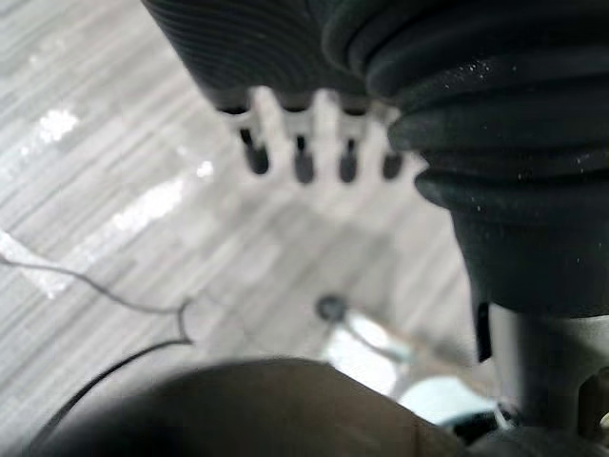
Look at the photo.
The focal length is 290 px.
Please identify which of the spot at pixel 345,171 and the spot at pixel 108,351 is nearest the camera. spot at pixel 345,171
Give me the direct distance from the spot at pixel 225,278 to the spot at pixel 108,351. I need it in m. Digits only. 0.243
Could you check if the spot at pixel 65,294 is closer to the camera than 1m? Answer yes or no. Yes.
